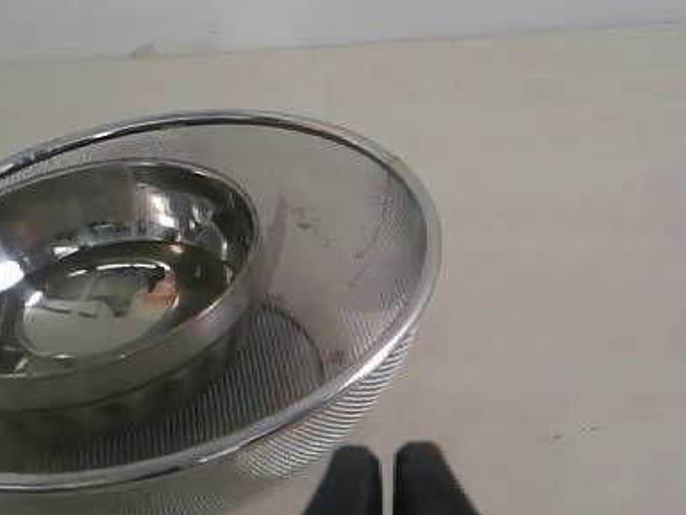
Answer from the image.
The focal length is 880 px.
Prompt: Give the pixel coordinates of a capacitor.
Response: This photo doesn't show any capacitor.

Prompt: What distance separates the steel bowl at pixel <92, 290> from the spot at pixel <99, 322>? Report lengths in cm.
Response: That's roughly 2.1 centimetres.

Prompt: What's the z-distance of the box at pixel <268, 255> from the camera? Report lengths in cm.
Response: I don't see the box anywhere in the frame.

